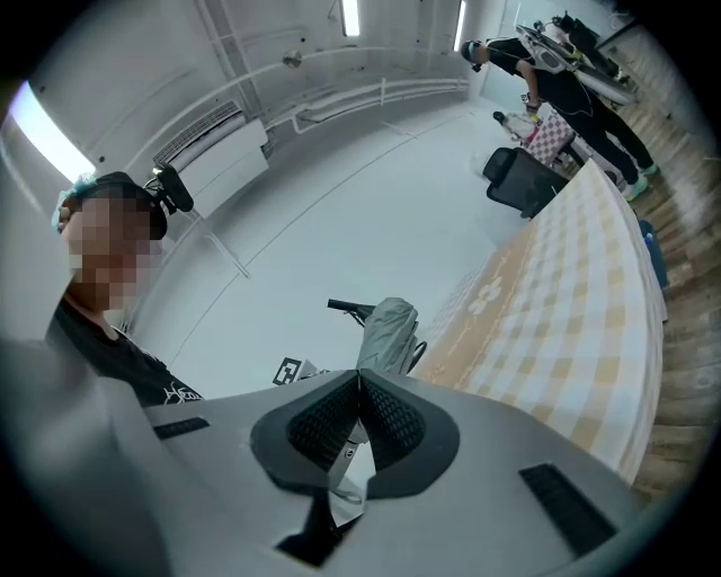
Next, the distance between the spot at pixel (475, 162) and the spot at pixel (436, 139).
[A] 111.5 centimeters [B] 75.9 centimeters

[B]

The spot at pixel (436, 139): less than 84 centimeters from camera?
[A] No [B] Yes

[A]

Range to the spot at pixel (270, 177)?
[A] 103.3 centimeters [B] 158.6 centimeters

[B]

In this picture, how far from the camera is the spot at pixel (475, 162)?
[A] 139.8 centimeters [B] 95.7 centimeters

[A]

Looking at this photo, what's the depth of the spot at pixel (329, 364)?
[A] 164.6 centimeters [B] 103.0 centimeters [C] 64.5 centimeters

[B]

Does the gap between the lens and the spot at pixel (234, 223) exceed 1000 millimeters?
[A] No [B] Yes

[B]

